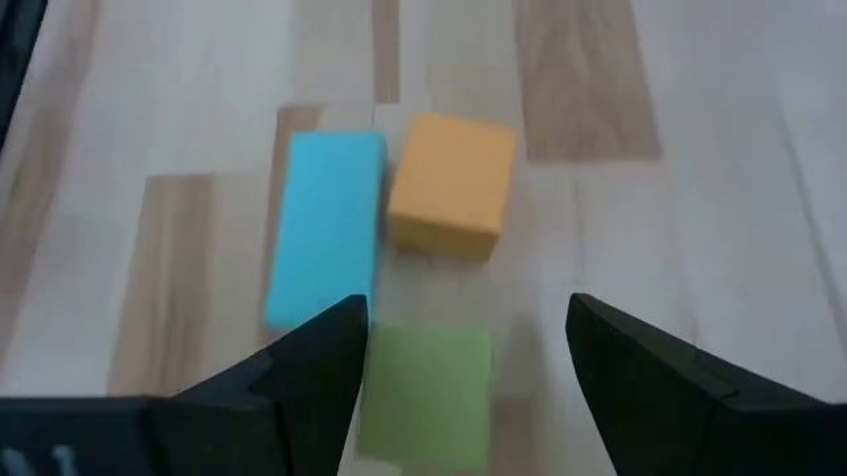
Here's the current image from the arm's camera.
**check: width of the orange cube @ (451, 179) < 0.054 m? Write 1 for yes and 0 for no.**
1

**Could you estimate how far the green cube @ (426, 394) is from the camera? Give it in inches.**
4 in.

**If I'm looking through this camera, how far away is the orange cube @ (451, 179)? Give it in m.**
0.11 m.

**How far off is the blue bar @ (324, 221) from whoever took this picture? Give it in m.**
0.12 m.

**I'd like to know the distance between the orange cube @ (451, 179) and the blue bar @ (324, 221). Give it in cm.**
4 cm.

